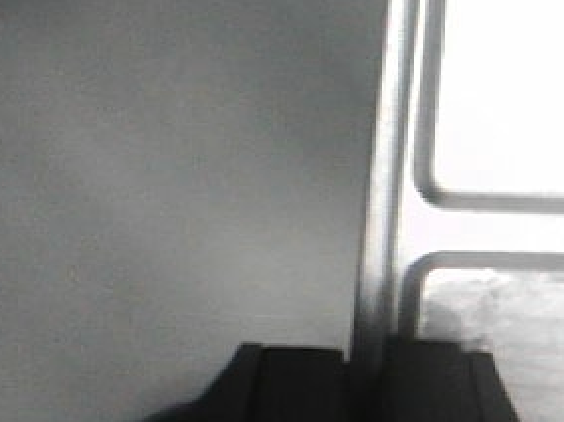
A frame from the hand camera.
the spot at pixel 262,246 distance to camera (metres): 0.981
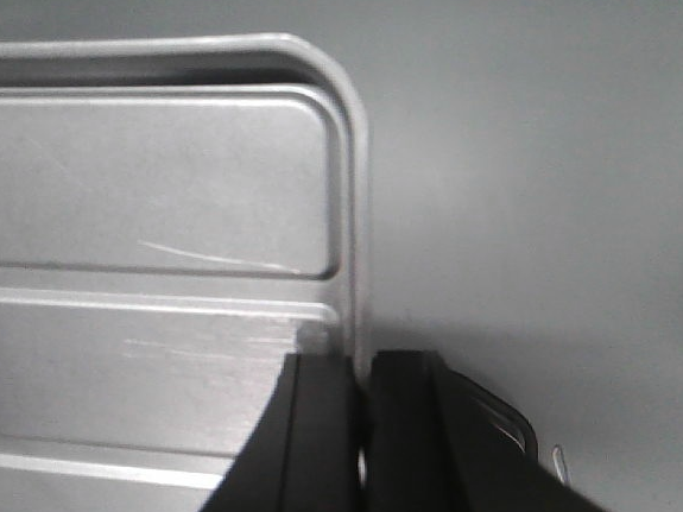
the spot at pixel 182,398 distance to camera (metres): 0.142
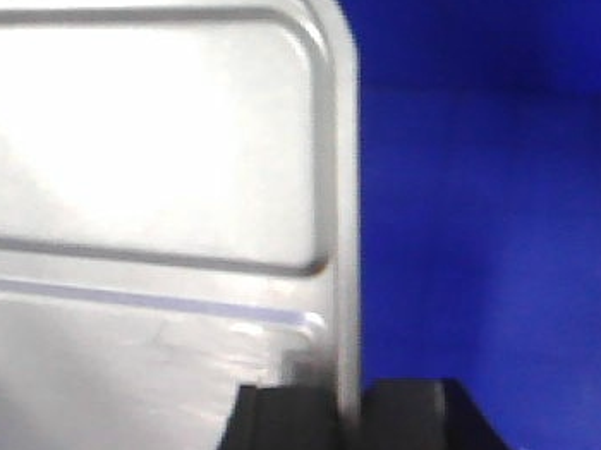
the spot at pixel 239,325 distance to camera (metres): 0.147
